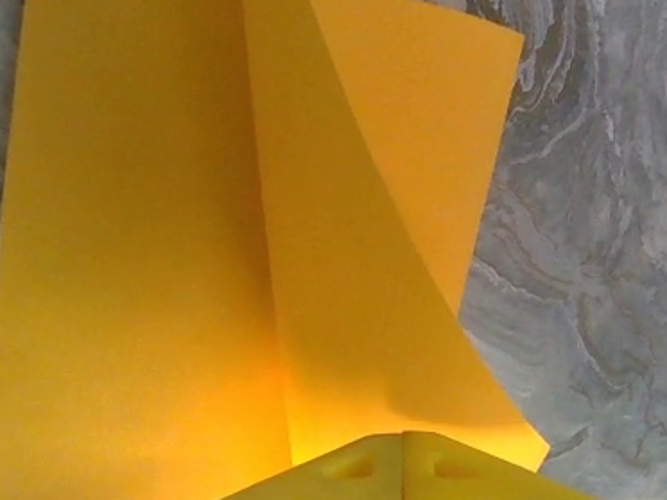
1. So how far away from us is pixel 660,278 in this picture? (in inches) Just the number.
8.9
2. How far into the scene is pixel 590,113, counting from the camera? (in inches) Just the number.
7.0
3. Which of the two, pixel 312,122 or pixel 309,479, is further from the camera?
pixel 312,122
